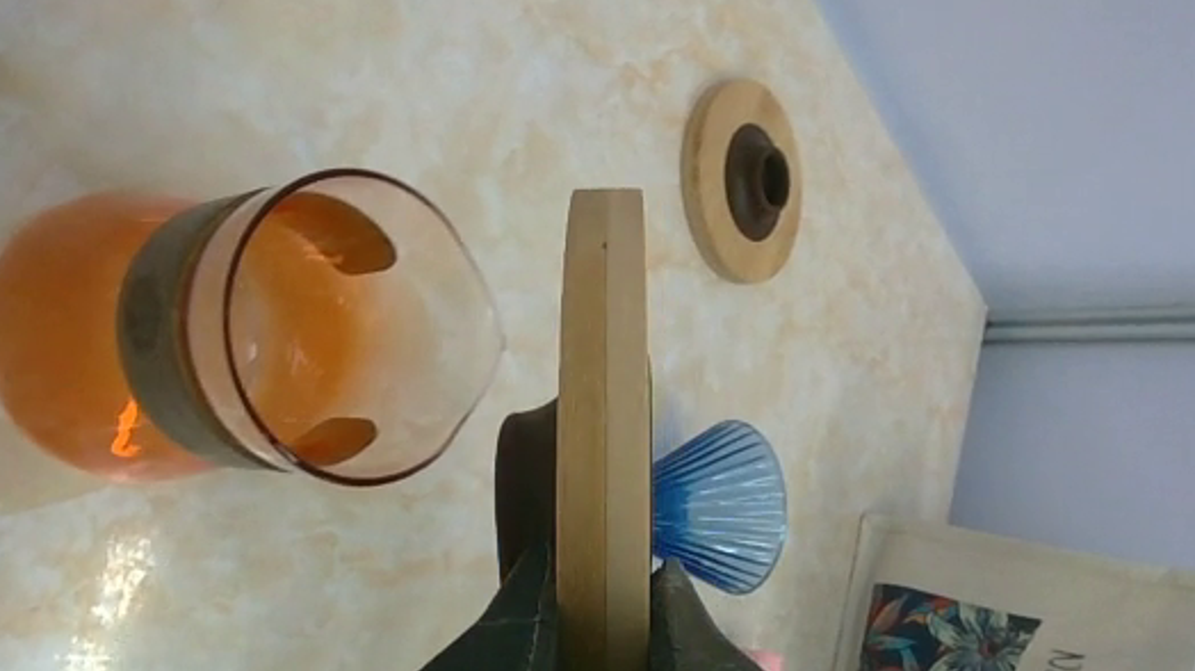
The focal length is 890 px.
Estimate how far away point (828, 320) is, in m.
0.66
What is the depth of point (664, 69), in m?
0.49
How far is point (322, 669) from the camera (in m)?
0.35
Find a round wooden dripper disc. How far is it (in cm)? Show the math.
Pixel: (737, 158)
Opposite edges: (742, 81), (742, 281)
Apparent span = 281 − 81 = 200 px
Real span ≈ 11.8 cm
Depth = focal length × real span / apparent span = 890 × 11.8 / 200 = 52.5 cm
